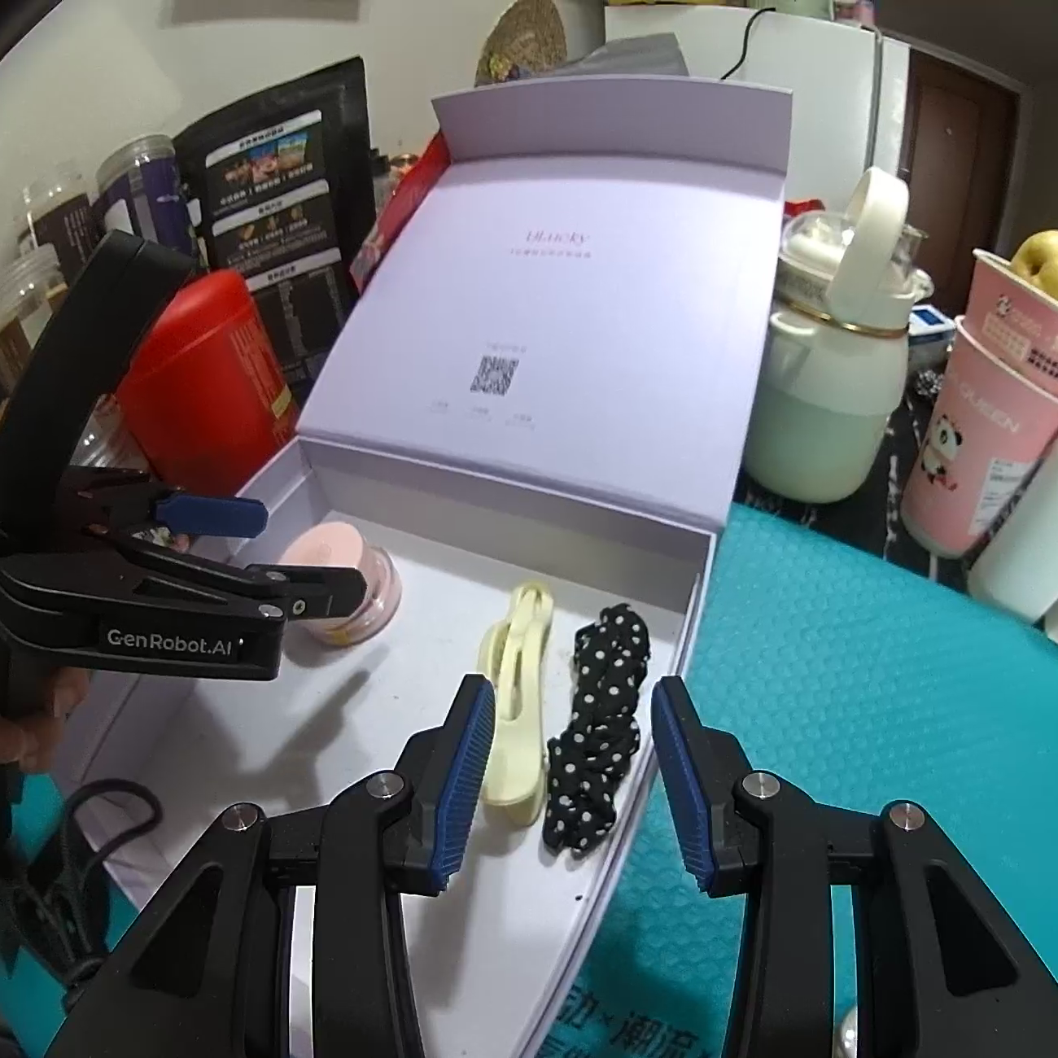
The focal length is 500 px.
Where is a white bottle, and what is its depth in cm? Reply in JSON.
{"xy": [833, 373], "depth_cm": 20.6}
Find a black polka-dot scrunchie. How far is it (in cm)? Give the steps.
Location: (589, 758)
Endpoints: (569, 722), (639, 740)
Size in the image = √((639 - 569)² + (740 - 722)²) = 72 px
Real size ≈ 2.5 cm
Distance from the camera = focal length · real size / size in the image = 500 · 2.5 / 72 = 17.4 cm
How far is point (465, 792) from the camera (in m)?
0.087
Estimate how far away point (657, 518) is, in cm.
18.7
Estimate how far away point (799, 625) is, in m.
0.212
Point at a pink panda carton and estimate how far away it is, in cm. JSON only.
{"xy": [991, 427], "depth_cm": 18.2}
